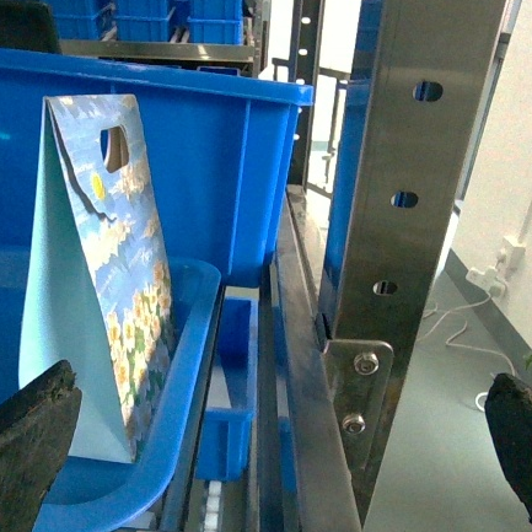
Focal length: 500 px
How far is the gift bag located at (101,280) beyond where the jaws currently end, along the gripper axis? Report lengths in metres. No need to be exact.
0.09 metres
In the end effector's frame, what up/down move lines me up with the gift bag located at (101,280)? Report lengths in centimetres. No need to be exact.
down: 3 centimetres
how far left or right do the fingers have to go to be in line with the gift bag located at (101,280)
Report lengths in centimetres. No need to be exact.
left: 7 centimetres
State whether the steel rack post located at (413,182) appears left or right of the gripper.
right
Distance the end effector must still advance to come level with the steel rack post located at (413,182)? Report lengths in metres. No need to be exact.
0.14 metres
